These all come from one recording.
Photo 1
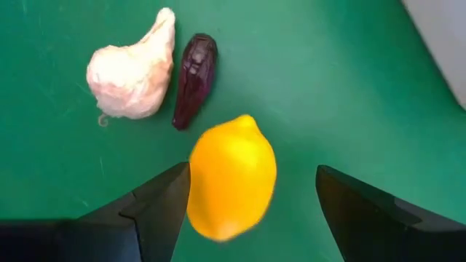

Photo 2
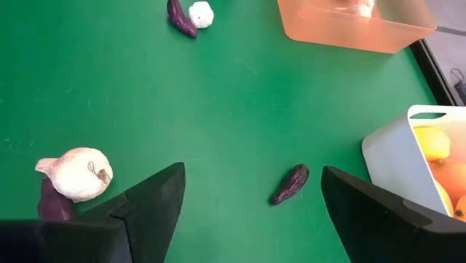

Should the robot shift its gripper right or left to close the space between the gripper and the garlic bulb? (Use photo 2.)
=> Left.
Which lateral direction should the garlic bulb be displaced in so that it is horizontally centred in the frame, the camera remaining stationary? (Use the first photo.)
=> Right.
